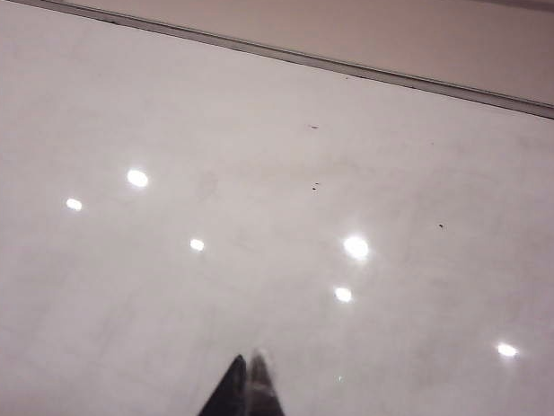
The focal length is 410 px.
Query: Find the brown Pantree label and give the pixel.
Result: no brown Pantree label visible
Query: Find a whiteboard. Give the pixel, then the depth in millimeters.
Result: (258, 174), 447 millimeters
